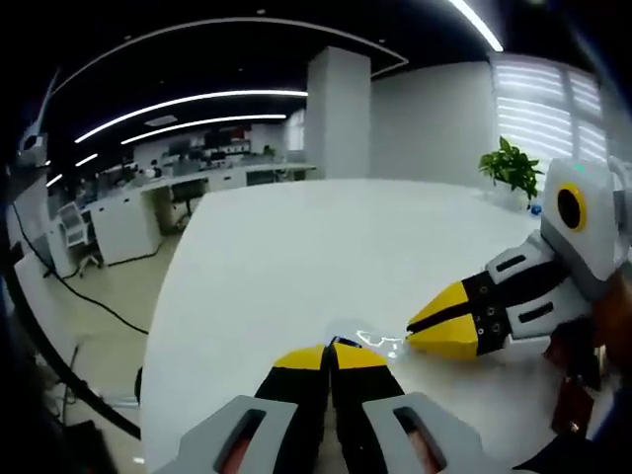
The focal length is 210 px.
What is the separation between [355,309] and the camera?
0.543 feet

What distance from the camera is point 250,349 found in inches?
4.88

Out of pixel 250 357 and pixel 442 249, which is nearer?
pixel 250 357

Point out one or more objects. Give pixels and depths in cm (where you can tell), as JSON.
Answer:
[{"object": "clear wrapper", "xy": [369, 341]}, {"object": "white tabletop", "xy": [296, 246], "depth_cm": 27.4}]

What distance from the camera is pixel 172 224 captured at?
7.490 ft

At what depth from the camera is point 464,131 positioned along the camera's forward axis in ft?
5.99

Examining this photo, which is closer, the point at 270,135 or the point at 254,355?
the point at 254,355

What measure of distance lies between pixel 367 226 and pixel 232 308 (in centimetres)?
25.8

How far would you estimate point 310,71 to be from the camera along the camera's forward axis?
219.9 cm

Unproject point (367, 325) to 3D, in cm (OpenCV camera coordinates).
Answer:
(3.2, 5.7, 14.9)

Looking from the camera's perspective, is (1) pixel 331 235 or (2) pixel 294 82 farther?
(2) pixel 294 82

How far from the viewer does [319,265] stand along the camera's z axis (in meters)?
0.23

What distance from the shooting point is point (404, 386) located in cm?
9.9

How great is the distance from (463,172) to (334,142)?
1.66 m

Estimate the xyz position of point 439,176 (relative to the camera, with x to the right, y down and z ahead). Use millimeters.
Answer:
(1508, -975, 2348)

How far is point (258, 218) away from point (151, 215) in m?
2.28

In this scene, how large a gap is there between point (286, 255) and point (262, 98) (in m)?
5.37

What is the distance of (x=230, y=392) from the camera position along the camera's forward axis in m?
0.09
